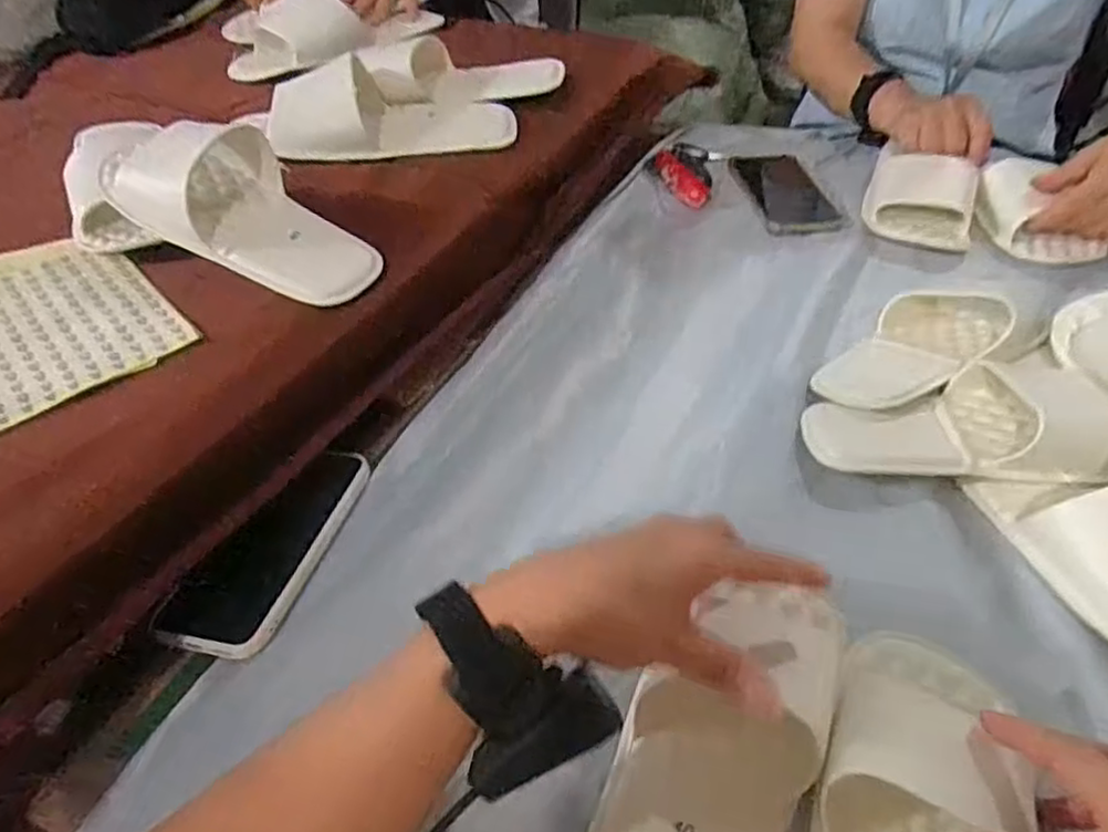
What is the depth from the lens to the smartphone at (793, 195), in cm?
80.9
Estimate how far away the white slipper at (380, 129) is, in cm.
69.6
